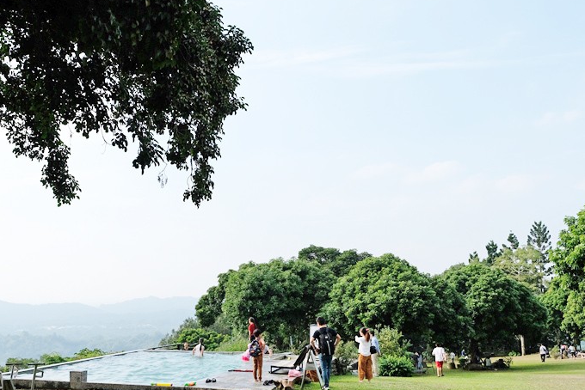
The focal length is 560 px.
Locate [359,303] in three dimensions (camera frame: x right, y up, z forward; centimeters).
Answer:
(319, -519, 2674)

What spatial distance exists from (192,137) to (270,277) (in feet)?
82.2

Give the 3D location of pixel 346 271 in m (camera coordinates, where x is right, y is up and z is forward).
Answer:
(4.53, -6.47, 47.12)

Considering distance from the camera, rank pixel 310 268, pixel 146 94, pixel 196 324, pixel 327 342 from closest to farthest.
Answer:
pixel 146 94 → pixel 327 342 → pixel 310 268 → pixel 196 324

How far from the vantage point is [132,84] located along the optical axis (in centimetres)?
920

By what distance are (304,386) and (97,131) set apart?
7.75 meters

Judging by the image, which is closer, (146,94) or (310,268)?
(146,94)

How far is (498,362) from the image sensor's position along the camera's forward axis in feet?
106

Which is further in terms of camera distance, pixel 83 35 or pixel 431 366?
pixel 431 366

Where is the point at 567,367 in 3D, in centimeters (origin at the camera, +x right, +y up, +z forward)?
(1553, -974, 3141)

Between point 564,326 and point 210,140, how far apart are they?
22093mm

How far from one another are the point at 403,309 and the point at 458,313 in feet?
18.5

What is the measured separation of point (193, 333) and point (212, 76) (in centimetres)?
2988

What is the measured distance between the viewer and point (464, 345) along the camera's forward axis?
3332 centimetres

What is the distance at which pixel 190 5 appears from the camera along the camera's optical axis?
287 inches

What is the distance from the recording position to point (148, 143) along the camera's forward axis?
9.51 meters

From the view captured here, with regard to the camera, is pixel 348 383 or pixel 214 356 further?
pixel 214 356

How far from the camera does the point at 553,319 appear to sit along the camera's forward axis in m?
44.9

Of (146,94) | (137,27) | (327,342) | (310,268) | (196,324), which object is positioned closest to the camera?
(137,27)

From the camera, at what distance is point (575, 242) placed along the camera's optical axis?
21.8m

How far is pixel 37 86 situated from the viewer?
9.52 meters

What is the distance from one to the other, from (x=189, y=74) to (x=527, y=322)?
30742 mm

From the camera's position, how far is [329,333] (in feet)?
42.9
